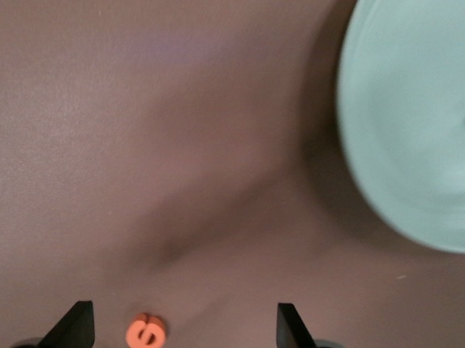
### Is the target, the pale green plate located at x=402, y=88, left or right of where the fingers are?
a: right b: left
a

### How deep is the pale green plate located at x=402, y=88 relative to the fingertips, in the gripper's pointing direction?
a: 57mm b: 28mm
b

